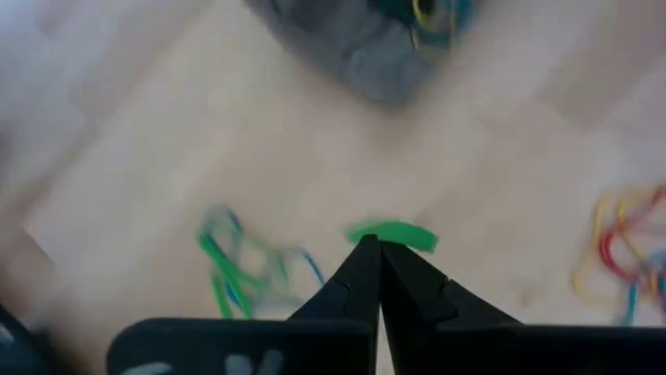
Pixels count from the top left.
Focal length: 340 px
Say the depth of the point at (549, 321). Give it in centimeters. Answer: about 23 centimeters
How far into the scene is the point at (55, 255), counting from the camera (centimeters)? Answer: about 27 centimeters
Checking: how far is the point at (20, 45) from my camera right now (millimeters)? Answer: about 290 millimeters
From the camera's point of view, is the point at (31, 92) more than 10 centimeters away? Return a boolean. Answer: true
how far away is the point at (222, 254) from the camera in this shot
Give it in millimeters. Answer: about 258 millimeters
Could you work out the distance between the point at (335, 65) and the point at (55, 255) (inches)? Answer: about 11 inches
